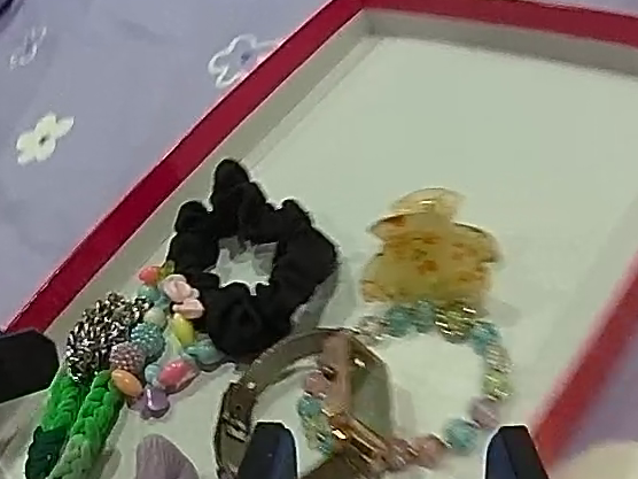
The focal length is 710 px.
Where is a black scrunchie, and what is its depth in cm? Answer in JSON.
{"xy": [242, 321], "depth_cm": 23.9}
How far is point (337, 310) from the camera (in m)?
0.248
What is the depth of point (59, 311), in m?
0.287
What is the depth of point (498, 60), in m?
0.306
